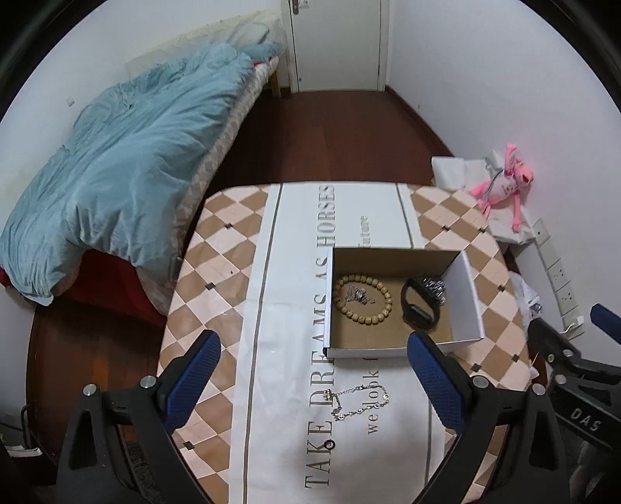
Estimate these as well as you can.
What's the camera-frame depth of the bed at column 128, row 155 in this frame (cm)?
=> 32.5 centimetres
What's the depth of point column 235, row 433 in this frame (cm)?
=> 23.1 centimetres
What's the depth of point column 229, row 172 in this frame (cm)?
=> 122.3 centimetres
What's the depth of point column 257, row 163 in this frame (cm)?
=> 124.7 centimetres
